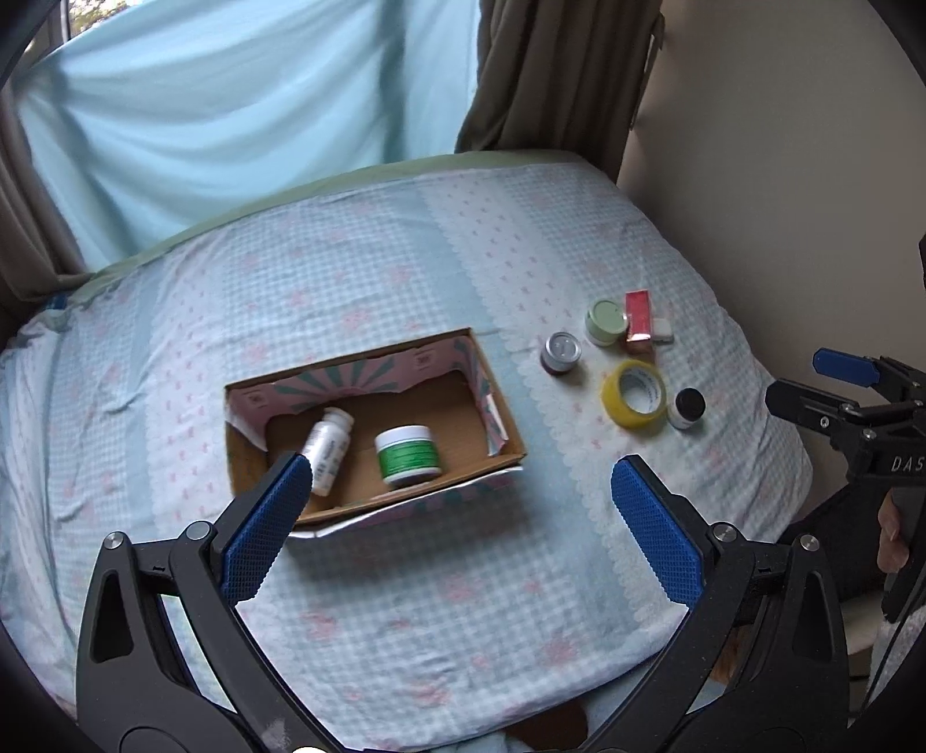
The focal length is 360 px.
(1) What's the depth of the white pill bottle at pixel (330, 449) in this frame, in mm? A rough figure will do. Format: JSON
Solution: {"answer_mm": 388}
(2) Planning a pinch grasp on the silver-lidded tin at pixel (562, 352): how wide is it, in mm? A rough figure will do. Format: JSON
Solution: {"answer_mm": 64}
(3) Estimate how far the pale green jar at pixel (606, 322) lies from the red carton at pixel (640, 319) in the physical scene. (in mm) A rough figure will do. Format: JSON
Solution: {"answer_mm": 62}
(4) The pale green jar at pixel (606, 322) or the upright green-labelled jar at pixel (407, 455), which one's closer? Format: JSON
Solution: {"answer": "upright green-labelled jar"}
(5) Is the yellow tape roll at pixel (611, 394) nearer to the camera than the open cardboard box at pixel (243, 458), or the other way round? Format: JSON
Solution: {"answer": "open cardboard box"}
